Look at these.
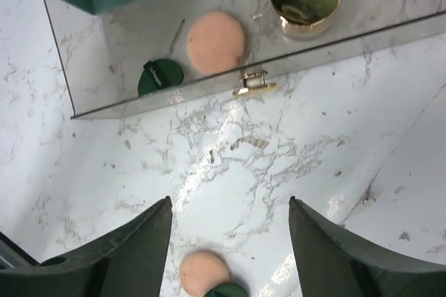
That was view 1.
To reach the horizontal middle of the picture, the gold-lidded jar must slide left.
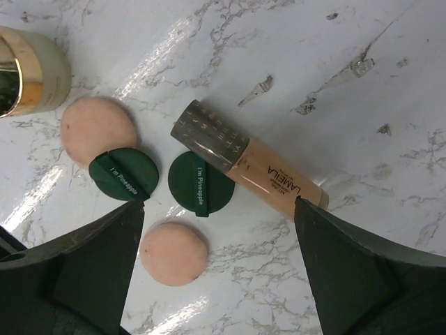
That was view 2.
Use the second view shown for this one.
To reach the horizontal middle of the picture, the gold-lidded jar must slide right.
